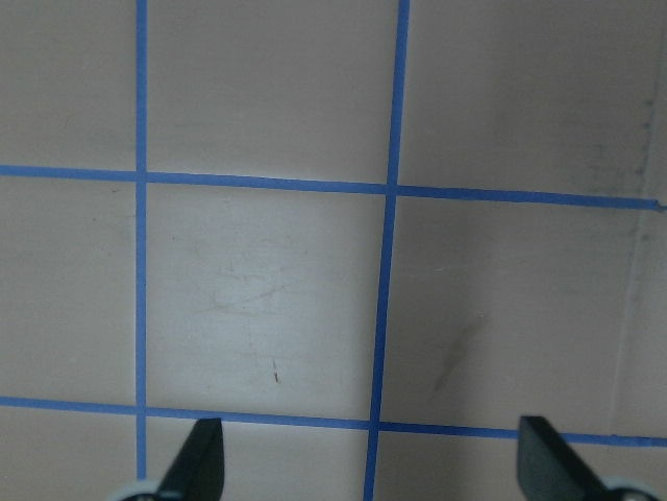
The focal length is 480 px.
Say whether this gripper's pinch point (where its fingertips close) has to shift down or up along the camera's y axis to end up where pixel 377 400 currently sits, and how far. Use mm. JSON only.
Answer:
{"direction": "down", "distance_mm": 95}

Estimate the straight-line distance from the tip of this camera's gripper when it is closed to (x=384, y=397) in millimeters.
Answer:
346

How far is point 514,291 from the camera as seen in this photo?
0.47m

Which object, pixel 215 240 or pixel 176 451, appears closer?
pixel 215 240

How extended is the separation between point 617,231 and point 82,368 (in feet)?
1.81

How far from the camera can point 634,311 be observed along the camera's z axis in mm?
473

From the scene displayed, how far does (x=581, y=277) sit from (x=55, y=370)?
538mm

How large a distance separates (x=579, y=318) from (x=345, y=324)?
232 millimetres

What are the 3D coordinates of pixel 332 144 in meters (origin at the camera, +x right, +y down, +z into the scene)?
(-0.005, -0.100, 0.458)

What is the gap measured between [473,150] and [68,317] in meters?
0.43

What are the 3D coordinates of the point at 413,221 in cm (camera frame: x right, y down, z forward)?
(7.3, -2.7, 46.6)

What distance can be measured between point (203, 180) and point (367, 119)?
0.548 feet

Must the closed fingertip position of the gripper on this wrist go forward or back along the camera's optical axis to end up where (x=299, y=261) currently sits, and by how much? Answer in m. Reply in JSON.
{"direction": "forward", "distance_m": 0.314}

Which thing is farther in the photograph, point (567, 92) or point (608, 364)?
point (608, 364)

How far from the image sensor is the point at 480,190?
46.1cm

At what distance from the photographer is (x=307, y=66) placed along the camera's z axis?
449mm

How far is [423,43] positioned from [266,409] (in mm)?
390

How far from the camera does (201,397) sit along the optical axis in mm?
497

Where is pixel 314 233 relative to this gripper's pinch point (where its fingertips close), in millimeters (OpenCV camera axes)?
(-35, -75, 310)

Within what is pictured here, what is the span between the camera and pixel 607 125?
449 mm

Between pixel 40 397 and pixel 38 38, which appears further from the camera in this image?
pixel 40 397

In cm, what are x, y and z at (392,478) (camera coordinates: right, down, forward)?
(5.7, 23.9, 50.4)

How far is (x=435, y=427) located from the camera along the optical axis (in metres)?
0.49

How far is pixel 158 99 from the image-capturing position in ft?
1.50

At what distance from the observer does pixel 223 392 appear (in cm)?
49.6
